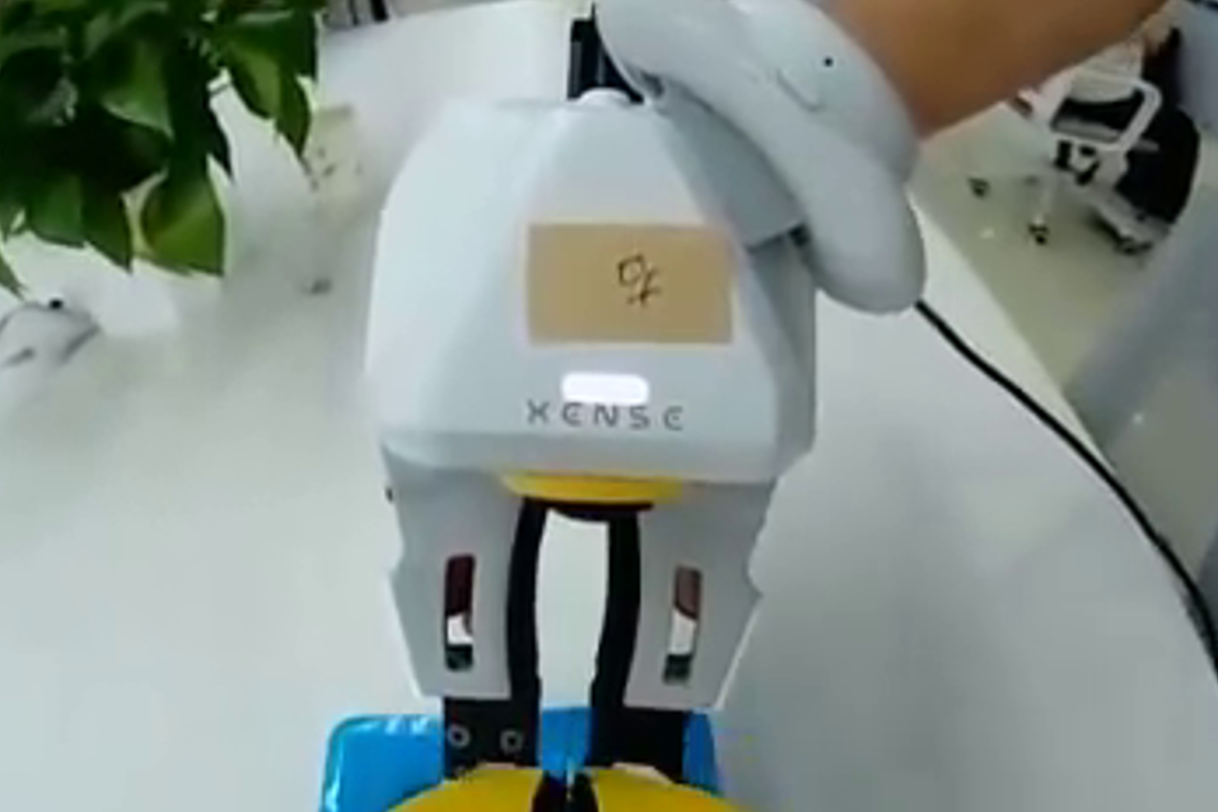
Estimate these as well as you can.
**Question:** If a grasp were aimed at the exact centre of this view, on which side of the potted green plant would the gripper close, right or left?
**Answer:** right

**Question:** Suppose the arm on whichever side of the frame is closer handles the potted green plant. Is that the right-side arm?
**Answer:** no

